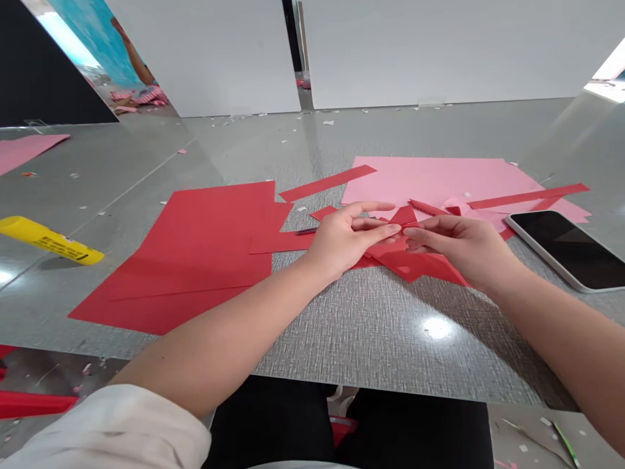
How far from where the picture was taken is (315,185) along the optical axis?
444 mm

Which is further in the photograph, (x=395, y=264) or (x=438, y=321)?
(x=395, y=264)

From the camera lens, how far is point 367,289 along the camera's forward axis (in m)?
0.27

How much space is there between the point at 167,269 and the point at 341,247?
25.1 centimetres

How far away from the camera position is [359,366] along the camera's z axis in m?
0.21

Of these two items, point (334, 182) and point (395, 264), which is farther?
point (334, 182)

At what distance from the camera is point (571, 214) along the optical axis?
31.3 cm

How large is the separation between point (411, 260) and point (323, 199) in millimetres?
211

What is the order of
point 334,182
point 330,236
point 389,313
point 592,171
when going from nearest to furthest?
1. point 330,236
2. point 389,313
3. point 334,182
4. point 592,171

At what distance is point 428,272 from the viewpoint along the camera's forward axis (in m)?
0.27

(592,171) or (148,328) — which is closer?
(148,328)

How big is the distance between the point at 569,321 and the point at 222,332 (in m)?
0.26

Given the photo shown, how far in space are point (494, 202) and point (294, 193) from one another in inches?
13.49

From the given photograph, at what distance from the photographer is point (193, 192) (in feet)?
1.52

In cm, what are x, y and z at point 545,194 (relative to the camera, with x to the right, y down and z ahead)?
(39.2, -8.9, 36.1)

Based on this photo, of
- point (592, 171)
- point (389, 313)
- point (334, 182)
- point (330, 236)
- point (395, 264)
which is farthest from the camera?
point (592, 171)

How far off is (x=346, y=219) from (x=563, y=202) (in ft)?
1.26

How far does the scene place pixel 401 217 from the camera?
234 mm

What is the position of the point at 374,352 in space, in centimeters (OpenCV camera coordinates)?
(6.2, 15.5, 21.6)

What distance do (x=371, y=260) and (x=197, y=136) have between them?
0.74 meters

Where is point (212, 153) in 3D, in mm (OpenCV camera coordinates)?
(-259, -278, 604)

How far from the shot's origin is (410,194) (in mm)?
391

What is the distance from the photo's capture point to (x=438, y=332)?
8.75 inches
